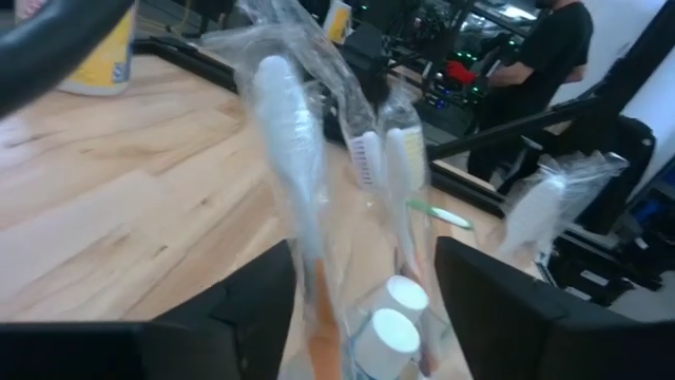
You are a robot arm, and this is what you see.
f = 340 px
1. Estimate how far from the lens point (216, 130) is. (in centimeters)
Around 47.6 cm.
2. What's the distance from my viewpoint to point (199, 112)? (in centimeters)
The depth is 50.3 cm.
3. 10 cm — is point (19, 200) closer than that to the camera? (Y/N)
N
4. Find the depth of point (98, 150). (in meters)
0.333 m or so.
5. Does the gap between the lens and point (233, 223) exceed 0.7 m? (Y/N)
N
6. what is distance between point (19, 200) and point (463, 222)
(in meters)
Somewhere around 0.536 m.
